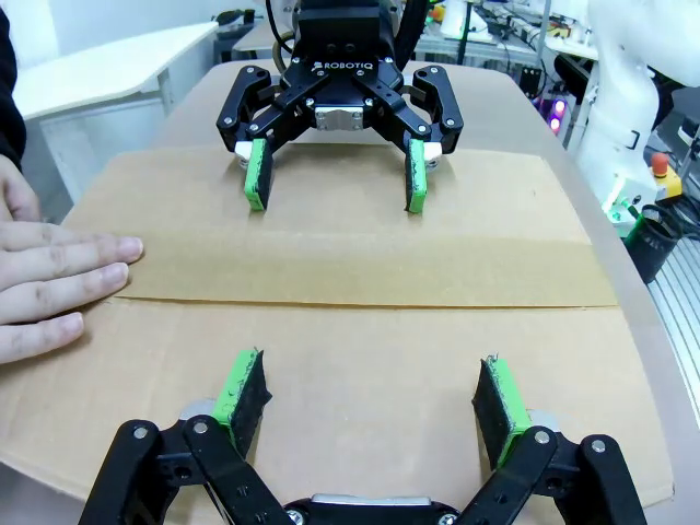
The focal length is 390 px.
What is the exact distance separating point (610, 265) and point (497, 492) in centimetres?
34.0

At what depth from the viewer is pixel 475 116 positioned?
1.845ft

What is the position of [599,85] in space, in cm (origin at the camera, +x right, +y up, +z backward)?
(39.6, 32.1, -50.5)

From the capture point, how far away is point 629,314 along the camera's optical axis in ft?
0.96

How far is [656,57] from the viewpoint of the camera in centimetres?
39.2

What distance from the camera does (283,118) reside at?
0.904 feet

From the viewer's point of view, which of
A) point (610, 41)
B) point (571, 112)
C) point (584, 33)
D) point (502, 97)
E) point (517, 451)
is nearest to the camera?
point (517, 451)

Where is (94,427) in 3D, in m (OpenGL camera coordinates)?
(-0.140, -0.077, -0.168)

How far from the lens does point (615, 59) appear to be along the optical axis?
45.6 cm

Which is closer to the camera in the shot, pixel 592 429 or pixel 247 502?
pixel 247 502

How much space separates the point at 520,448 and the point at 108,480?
0.11 meters

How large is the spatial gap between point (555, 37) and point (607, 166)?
154.0 centimetres

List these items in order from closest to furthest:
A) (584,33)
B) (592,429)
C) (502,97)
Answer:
(592,429), (502,97), (584,33)

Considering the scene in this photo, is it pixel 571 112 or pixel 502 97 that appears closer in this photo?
pixel 502 97

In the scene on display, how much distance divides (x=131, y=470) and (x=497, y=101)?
2.324 feet

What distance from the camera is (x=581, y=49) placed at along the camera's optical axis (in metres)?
1.49

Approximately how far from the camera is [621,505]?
0.07 meters

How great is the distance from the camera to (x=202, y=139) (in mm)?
527

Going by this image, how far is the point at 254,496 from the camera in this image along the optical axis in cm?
8.0

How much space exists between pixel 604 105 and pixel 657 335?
0.42 m

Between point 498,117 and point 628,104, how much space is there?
22.3 centimetres

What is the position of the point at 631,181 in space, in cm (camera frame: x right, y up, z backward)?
(47.6, 17.6, -55.7)

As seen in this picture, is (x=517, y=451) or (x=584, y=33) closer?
(x=517, y=451)
